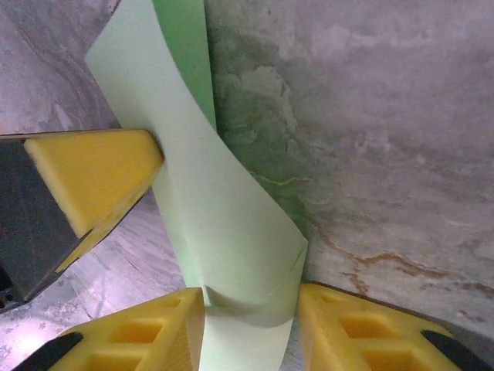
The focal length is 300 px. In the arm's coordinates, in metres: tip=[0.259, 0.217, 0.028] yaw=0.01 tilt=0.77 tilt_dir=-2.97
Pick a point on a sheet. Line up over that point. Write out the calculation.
Sheet: at (224, 232)
Going straight down, the gripper lands at: (263, 289)
Offset right in the picture ≈ -0.016 m
Offset up in the picture ≈ 0.015 m
Picture right, in the arm's axes = (cos(yaw), sin(yaw)) = (cos(0.01), sin(0.01)) = (1.000, 0.010)
Picture up, in the arm's axes = (-sin(yaw), cos(yaw)) = (-0.010, 1.000)
Move = offset right × picture right + offset up × picture up = -0.016 × (1.000, 0.010) + 0.015 × (-0.010, 1.000) = (-0.016, 0.015) m
Target = tip + move = (0.259, 0.217) + (-0.016, 0.015) = (0.243, 0.232) m
Distance to move = √((-0.016)² + 0.015²) = 0.022 m
Lined up before moving (within 0.02 m)? 0.022 ≥ 0.02, so no
